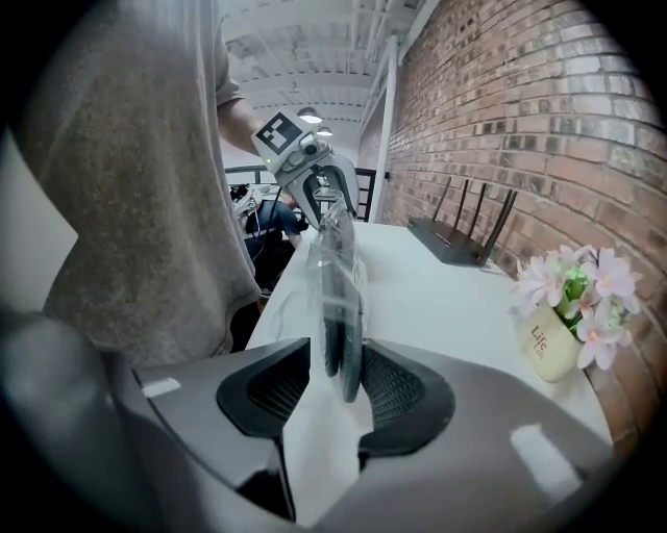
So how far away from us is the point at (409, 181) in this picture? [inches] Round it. Roughly 44 inches.
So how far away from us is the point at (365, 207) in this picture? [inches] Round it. Roughly 75 inches.
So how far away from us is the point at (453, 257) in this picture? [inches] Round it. Roughly 13 inches.
